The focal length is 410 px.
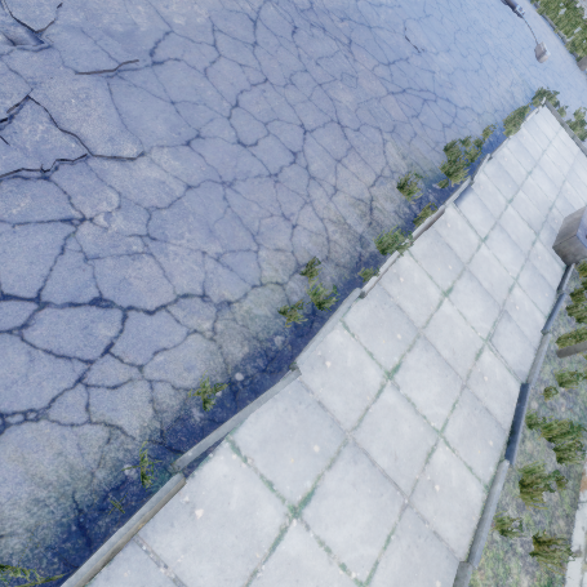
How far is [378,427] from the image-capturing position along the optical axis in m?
4.78

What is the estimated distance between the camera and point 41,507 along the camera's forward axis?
3218 millimetres

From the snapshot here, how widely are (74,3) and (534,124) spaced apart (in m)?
12.0

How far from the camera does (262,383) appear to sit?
14.3 feet

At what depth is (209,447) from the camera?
3.89 metres

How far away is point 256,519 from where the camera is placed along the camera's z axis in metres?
3.80

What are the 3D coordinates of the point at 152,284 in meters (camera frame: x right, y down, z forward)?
(-1.37, -0.09, 4.29)

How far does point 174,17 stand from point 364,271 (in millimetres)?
4505

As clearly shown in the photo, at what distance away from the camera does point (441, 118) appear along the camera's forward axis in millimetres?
8880

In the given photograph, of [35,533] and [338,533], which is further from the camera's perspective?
[338,533]

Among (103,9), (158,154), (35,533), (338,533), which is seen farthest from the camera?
(103,9)

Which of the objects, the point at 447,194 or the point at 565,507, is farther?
the point at 447,194

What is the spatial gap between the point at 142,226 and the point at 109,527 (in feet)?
9.00

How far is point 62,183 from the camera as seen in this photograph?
4.30 m

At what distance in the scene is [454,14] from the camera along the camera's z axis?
478 inches

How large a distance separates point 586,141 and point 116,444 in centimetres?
1711

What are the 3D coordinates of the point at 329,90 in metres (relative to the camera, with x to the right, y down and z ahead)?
(0.67, -3.55, 7.18)

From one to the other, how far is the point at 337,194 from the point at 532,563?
5.62 m

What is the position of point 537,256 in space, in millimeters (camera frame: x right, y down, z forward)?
(5318, -813, 8427)

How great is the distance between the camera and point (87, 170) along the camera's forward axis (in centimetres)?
448

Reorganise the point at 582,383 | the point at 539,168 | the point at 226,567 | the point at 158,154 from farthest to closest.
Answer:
the point at 539,168 > the point at 582,383 > the point at 158,154 > the point at 226,567

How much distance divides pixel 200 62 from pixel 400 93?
14.5 feet

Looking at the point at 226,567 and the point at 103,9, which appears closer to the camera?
the point at 226,567
